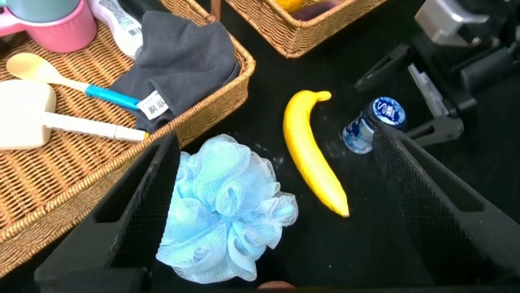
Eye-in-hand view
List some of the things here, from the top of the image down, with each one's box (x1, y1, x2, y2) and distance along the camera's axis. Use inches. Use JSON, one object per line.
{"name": "wicker basket", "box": [0, 0, 255, 277], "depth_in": 11.5}
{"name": "pink cup", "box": [0, 0, 97, 53], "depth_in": 13.3}
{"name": "wicker basket", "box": [226, 0, 386, 58], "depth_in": 15.7}
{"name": "white bottle", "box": [88, 0, 143, 59], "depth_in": 13.8}
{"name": "dark gray cloth", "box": [110, 11, 240, 133], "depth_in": 13.1}
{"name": "white spatula", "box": [0, 80, 149, 150], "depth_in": 11.4}
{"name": "yellow banana", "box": [284, 90, 349, 217], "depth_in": 13.3}
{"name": "blue can", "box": [341, 97, 406, 154], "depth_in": 13.8}
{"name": "blue mesh bath sponge", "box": [157, 135, 298, 283], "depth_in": 8.8}

